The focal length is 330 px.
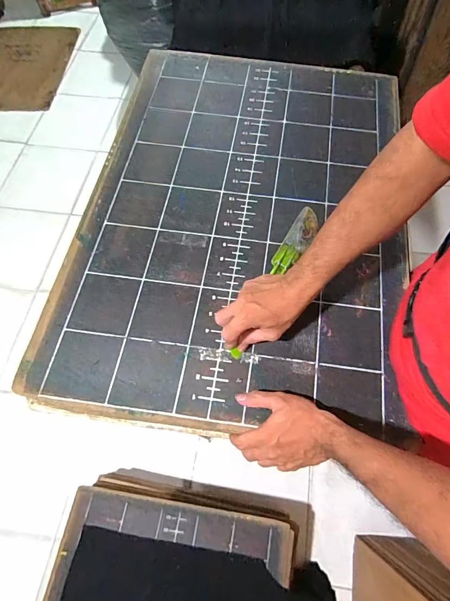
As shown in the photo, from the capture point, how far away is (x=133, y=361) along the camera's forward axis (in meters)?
0.536

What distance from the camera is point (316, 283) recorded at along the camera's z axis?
42.5cm

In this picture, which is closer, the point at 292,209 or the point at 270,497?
the point at 292,209

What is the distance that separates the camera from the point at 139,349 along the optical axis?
0.541 meters

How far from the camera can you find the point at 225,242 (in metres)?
0.584

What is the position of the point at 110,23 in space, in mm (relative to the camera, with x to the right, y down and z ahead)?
(-532, -1308, 1484)

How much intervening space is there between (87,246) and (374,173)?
492 millimetres

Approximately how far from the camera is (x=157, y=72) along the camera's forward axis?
726 millimetres

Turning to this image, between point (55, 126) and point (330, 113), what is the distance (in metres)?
1.727

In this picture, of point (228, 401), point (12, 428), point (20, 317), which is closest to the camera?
point (228, 401)

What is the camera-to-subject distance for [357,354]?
0.505 meters

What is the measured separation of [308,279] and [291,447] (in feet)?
0.738

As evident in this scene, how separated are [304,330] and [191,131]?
0.480 metres

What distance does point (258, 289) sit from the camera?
1.533ft

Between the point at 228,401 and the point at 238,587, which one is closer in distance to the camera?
the point at 228,401

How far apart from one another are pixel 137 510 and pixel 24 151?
1.788m

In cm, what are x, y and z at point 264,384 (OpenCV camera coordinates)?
(6.4, 12.2, 50.8)

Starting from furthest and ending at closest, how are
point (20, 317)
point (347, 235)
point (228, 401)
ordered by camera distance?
point (20, 317) > point (228, 401) > point (347, 235)

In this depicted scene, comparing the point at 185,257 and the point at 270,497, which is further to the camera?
the point at 270,497

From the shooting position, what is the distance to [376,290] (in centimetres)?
53.2

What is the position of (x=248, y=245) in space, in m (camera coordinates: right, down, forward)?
(0.045, -0.102, 0.579)

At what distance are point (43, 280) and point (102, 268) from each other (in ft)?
3.693

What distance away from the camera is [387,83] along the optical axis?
26.95 inches
